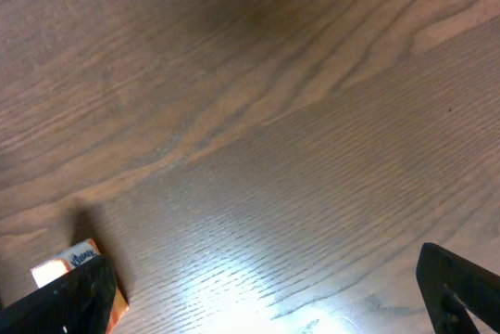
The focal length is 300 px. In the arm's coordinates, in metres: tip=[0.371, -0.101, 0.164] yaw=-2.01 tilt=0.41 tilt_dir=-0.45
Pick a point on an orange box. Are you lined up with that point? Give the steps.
Orange box: pixel (52, 269)
Where the gripper would land: (258, 201)
Gap right in the picture: about -0.158 m
Gap up in the picture: about -0.047 m
Picture right, in the arm's axes = (cos(yaw), sin(yaw)) = (cos(-2.01), sin(-2.01)) = (-0.425, -0.905)
Picture up, in the arm's axes = (-sin(yaw), cos(yaw)) = (0.905, -0.425)
Move = gap right * picture right + gap up * picture up = -0.158 * (-0.425, -0.905) + (-0.047) * (0.905, -0.425) = (0.025, 0.163) m
Goal = tip + move = (0.371, -0.101) + (0.025, 0.163) = (0.396, 0.062) m
Length of the move = sqrt(0.025^2 + 0.163^2) = 0.165 m
Lined up (within 0.02 m)? 0.165 >= 0.02, so no
